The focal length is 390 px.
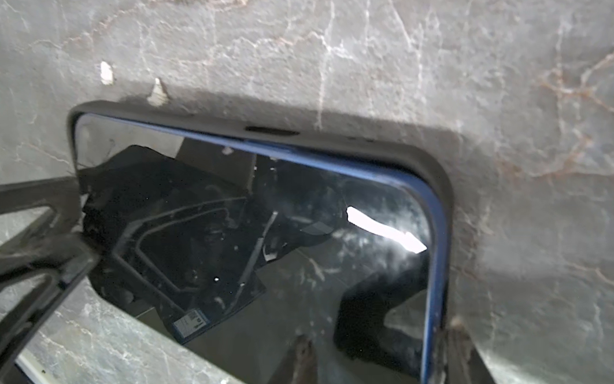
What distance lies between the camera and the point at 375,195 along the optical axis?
0.292 ft

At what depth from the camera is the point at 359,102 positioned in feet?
0.34

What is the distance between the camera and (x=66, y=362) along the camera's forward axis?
27.7cm

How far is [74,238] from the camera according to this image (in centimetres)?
16.8

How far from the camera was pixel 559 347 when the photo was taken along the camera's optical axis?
0.09m

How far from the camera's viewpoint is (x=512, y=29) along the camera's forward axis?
7.4 centimetres

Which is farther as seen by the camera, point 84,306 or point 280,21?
point 84,306

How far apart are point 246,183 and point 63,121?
4.89 inches

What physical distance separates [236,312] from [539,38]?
11.1 centimetres

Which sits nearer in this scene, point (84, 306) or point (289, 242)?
point (289, 242)

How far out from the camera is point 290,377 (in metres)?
0.09

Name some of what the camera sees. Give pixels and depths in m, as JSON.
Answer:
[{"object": "small pale label", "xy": [189, 323], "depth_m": 0.150}, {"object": "phone", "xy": [290, 251], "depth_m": 0.110}]

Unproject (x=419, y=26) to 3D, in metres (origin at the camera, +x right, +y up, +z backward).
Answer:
(0.027, 0.037, -0.086)

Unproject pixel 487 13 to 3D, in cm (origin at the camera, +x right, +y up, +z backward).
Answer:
(3.9, 3.6, -7.6)

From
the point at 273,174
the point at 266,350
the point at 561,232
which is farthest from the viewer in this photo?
the point at 266,350

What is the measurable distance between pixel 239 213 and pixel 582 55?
94mm

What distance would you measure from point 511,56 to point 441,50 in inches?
0.62

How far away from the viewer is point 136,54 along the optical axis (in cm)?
15.2
